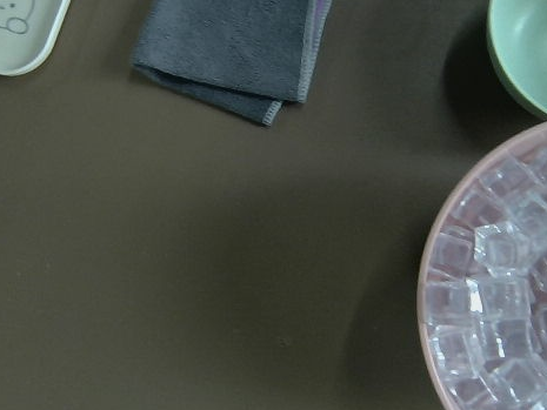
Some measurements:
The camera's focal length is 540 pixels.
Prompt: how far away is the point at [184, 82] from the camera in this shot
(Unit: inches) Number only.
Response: 15.4

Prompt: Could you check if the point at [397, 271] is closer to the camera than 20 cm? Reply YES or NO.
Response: NO

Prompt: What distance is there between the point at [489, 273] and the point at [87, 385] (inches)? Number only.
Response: 10.9

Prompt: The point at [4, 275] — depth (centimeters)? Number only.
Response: 40.0

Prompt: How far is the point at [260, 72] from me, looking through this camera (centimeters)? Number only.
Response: 38.4

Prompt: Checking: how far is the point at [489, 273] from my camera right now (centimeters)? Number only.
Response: 30.8

